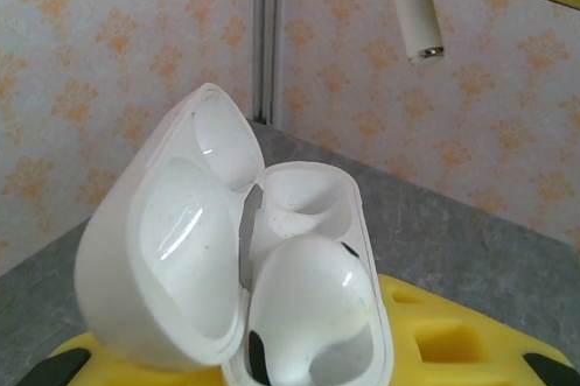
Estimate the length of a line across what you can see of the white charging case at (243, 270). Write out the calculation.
Real span ≈ 4.2 cm
Edge pixels: (114, 184), (391, 370)
Span in pixels = √((391 − 114)² + (370 − 184)²) = 334 px
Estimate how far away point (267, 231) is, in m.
0.078
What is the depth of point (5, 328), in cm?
44.9
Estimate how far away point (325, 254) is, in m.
0.060
